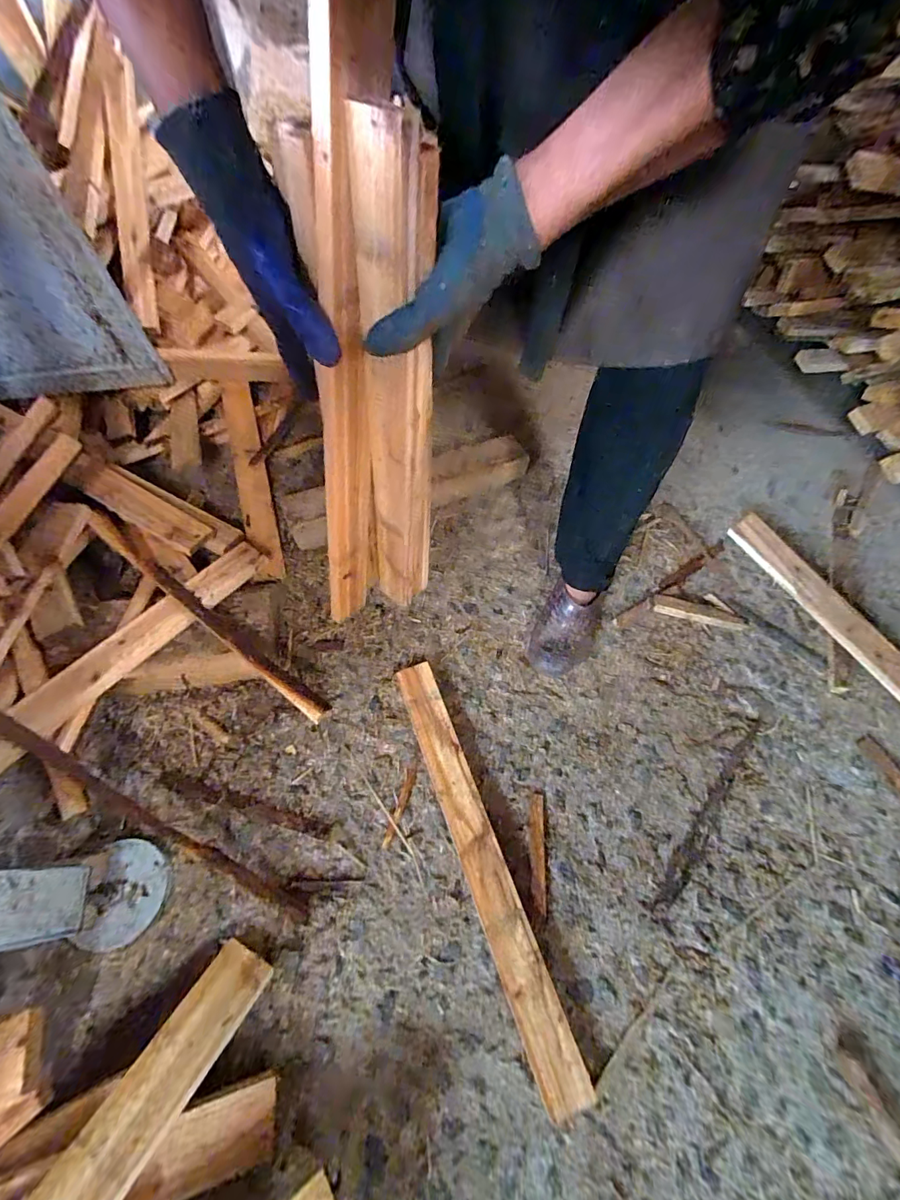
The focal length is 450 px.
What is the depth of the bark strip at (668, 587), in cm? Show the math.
Opposite edges: (618, 627), (722, 545)
True span ~ 23.0 cm
Apparent span = sqrt((722 - 618)**2 + (627 - 545)**2) = 132 px
Depth = focal length * true span / apparent span = 450 * 23.0 / 132 = 78.4 cm
